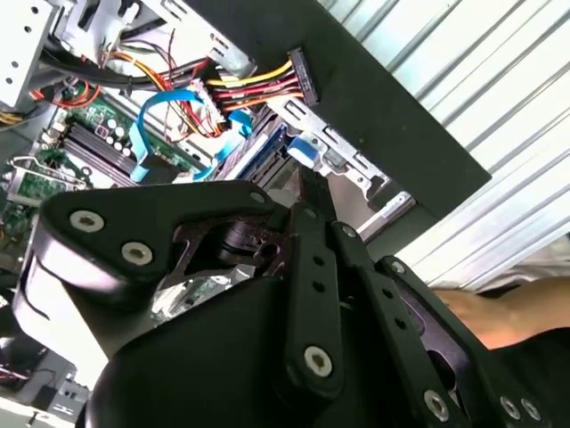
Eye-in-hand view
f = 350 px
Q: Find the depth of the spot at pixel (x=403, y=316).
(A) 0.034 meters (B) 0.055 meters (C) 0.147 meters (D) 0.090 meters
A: (D) 0.090 meters
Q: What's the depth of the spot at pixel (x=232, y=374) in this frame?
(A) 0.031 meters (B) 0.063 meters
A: (B) 0.063 meters
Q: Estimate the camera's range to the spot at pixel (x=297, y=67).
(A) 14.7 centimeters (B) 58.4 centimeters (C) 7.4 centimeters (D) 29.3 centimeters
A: (A) 14.7 centimeters
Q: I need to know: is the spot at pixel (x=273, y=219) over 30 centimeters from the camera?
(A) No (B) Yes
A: (A) No
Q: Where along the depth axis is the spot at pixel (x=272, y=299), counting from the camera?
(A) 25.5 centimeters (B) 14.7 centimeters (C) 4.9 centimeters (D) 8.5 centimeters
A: (D) 8.5 centimeters
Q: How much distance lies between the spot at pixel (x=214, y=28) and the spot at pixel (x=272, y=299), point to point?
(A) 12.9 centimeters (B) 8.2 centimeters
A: (A) 12.9 centimeters
